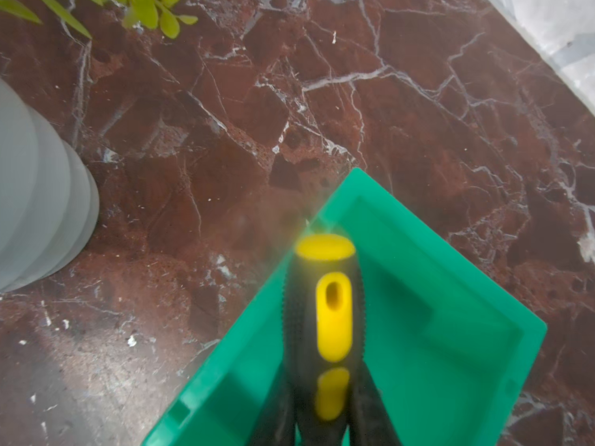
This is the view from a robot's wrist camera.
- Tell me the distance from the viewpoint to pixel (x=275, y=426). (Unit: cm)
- 6.6 centimeters.
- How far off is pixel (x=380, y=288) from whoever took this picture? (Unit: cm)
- 19.4 centimeters.
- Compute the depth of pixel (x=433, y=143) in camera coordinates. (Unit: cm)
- 21.8 centimeters.
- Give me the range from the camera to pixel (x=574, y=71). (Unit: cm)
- 24.8 centimeters.
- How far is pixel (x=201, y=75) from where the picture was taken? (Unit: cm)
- 22.0 centimeters.
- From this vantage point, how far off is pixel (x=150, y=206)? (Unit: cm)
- 20.2 centimeters.
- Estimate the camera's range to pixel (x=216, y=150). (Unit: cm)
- 21.0 centimeters.
